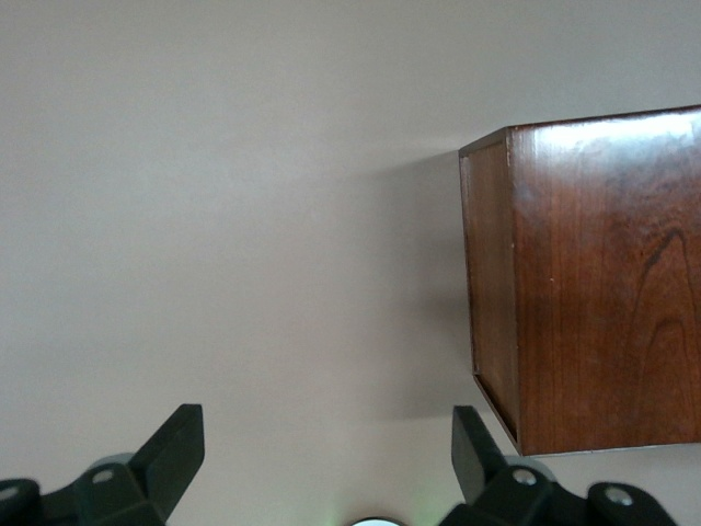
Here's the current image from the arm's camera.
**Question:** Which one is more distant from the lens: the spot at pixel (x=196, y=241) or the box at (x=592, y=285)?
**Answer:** The spot at pixel (x=196, y=241) is deeper.

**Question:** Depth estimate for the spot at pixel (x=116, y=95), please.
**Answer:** I'd say 23.8 inches.

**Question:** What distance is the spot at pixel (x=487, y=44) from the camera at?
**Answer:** 22.8 inches.

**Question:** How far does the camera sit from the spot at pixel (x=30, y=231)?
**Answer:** 25.3 inches from the camera.

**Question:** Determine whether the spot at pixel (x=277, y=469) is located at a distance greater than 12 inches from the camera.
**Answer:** yes

